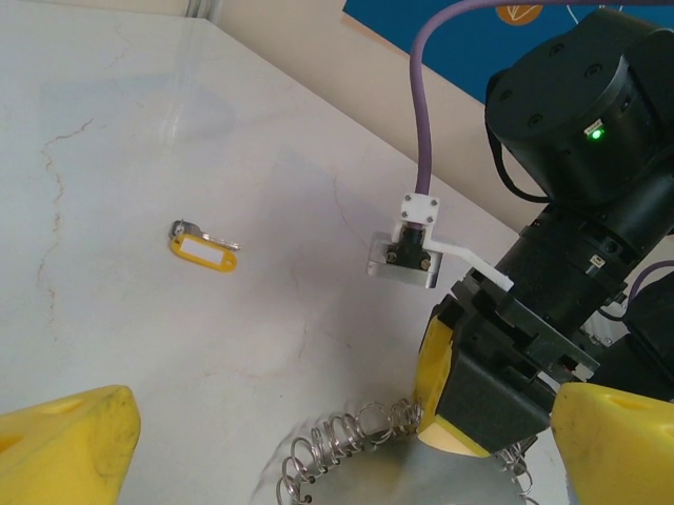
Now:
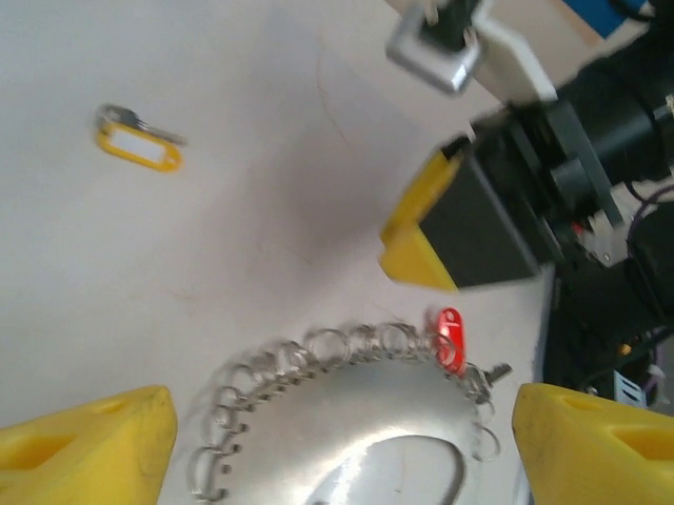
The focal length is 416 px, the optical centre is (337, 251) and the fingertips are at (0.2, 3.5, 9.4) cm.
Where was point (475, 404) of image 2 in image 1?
[514, 474]
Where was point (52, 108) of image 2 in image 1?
[136, 224]
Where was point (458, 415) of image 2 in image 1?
[501, 487]
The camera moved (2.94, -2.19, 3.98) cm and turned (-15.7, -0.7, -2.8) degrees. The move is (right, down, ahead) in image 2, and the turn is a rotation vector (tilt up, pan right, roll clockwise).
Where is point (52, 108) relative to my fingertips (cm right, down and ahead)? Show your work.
In image 1: (136, 224)
Lens distortion: small
Corrected for the turn = (136, 224) rotated by (15.7, 0.7, 2.8) degrees = (135, 94)
Parallax in x = 135 - 52 = 83 px
Pixels from centre = 135 - 337 = -202 px
Depth = (focal length * move right - pixels from centre * move ahead) / parallax = (416 * 2.94 - (-202) * 3.98) / 83 = (1223.04 - (-803.96)) / 83 = 2027 / 83 = 24.4 cm
Right of the camera ≈ -17.0 cm
Down from the camera ≈ -8.5 cm
Offset = (right, down, depth) - fingertips = (-17.0, -8.5, 24.4) - (0.2, 3.5, 9.4) = (-17.2, -12.0, 15.0) cm
Between the fingers? no
